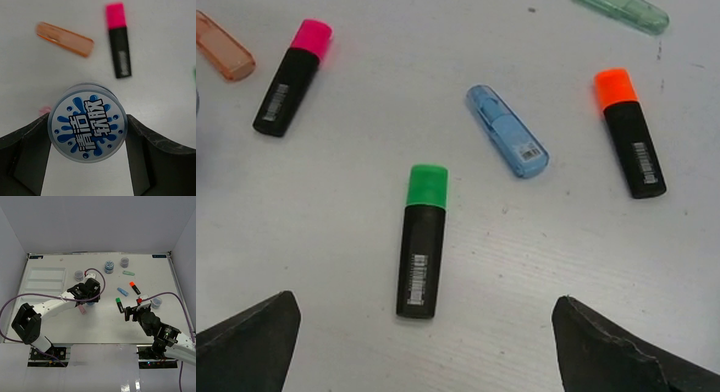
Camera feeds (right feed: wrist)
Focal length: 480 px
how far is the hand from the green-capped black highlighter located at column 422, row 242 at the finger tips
158 millimetres
